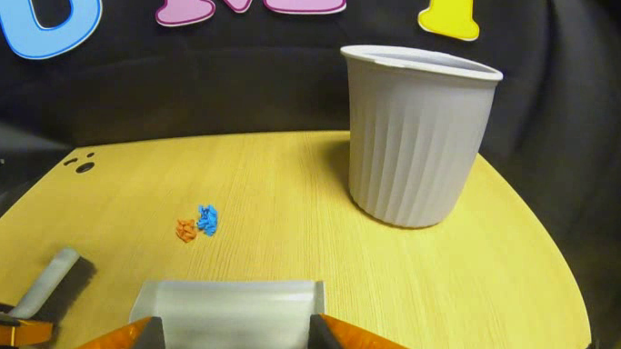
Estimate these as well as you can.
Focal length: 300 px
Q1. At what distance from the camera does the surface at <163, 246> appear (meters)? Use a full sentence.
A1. The surface at <163, 246> sits 0.372 meters from the camera.

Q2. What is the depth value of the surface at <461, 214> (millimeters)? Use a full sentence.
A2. From the lens, the surface at <461, 214> is about 461 millimeters away.

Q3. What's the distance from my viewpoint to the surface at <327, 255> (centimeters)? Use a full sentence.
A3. The distance between the lens and the surface at <327, 255> is 37.6 centimeters.

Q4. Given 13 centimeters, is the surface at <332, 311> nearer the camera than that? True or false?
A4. false

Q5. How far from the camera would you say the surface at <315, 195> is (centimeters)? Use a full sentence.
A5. From the lens, the surface at <315, 195> is about 49.6 centimeters away.

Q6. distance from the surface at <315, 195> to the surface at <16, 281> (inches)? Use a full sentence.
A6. A straight line from the surface at <315, 195> to the surface at <16, 281> would be 21.5 inches long.

